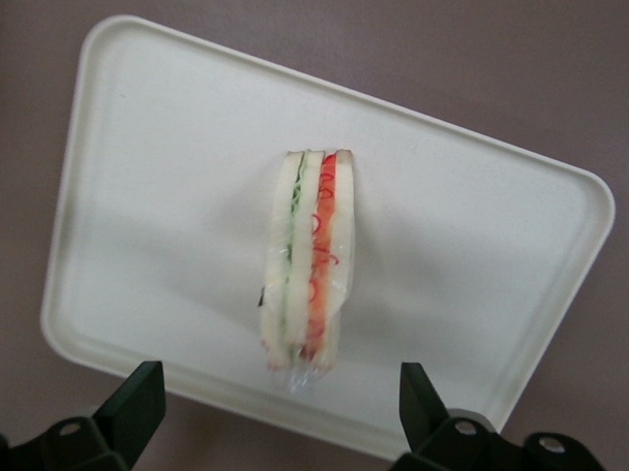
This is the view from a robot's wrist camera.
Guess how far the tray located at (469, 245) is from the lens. 29.6 centimetres.
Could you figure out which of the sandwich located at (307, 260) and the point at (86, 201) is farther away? The point at (86, 201).
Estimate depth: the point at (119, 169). 29.6 centimetres.
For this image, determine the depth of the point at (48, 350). 33.8 centimetres.
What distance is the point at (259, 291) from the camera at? 31.3 centimetres.
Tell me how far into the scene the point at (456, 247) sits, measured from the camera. 29.7 centimetres.
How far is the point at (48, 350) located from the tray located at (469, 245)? 35.5 centimetres.
